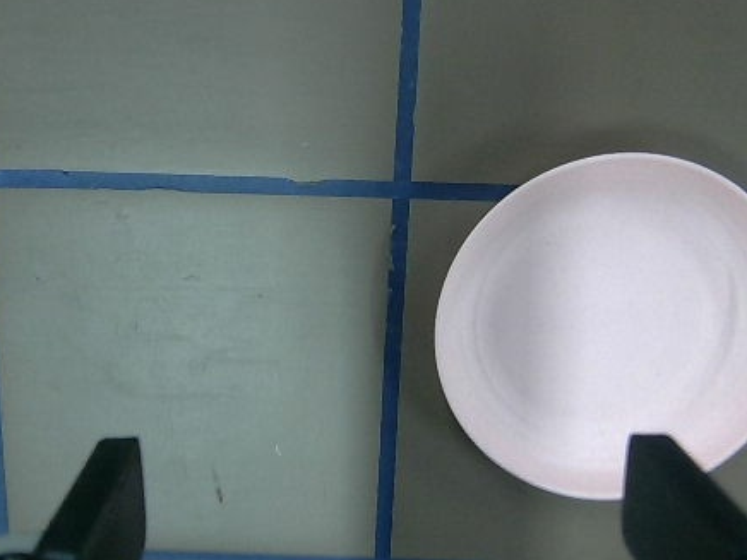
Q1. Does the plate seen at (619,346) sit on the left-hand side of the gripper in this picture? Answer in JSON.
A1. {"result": false}

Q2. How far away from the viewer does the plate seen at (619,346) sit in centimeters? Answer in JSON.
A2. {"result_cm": 46}

